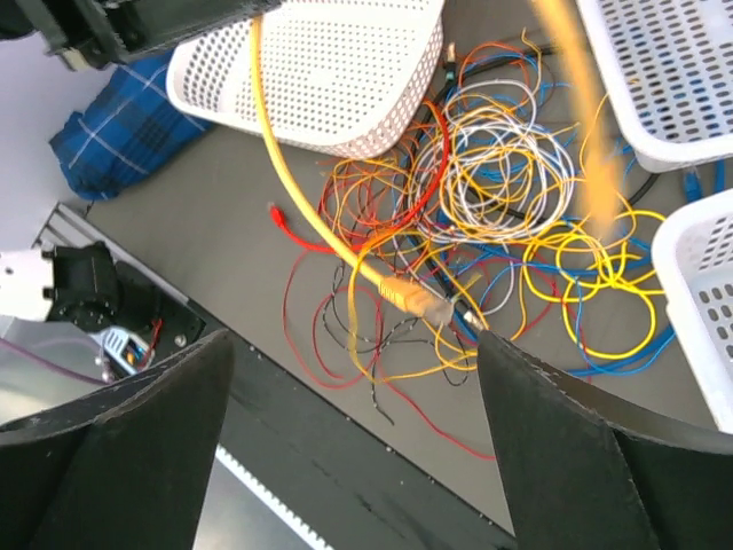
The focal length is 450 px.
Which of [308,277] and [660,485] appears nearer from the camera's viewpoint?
[660,485]

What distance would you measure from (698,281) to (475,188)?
8.32 inches

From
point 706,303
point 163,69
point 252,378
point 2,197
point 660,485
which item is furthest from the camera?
point 2,197

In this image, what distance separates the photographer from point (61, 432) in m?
0.068

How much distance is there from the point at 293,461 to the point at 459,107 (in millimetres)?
428

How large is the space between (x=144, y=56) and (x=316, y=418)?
376mm

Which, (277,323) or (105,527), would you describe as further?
(277,323)

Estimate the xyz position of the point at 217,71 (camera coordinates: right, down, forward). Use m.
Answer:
(-0.213, -0.296, 0.636)

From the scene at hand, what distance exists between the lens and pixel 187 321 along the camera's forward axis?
57.6 cm

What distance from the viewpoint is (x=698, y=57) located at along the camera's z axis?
0.414 meters

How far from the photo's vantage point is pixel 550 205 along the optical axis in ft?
1.443

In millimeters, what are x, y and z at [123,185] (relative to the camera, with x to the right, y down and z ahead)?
(-362, -139, 662)

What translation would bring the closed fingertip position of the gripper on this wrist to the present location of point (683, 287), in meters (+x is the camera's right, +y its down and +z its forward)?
(0.215, -0.015, 0.146)

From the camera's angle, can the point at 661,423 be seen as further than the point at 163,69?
No

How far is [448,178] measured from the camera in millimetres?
478

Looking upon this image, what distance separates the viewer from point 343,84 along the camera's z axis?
569 millimetres

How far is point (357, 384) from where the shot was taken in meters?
0.479

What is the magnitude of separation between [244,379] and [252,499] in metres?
0.130

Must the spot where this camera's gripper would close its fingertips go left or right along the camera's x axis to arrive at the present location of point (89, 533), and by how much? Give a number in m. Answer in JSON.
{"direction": "left", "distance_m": 0.040}

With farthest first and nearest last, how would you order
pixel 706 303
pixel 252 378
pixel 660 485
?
pixel 252 378
pixel 706 303
pixel 660 485

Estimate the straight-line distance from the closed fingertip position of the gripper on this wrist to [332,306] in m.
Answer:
0.365

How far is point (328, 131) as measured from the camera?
0.564 meters

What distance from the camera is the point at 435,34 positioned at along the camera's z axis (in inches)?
17.52

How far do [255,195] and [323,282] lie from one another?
0.165 m

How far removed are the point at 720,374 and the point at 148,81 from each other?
0.728 meters

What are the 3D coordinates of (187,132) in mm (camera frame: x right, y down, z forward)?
(-255, -208, 635)

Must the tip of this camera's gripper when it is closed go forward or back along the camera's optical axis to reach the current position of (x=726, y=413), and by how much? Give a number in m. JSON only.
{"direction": "forward", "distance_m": 0.124}
